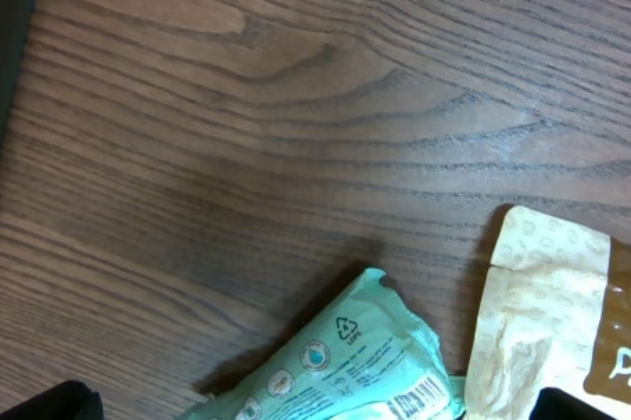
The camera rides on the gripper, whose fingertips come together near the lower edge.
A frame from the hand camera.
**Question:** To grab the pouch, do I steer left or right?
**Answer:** right

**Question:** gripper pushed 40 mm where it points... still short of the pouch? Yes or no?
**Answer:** yes

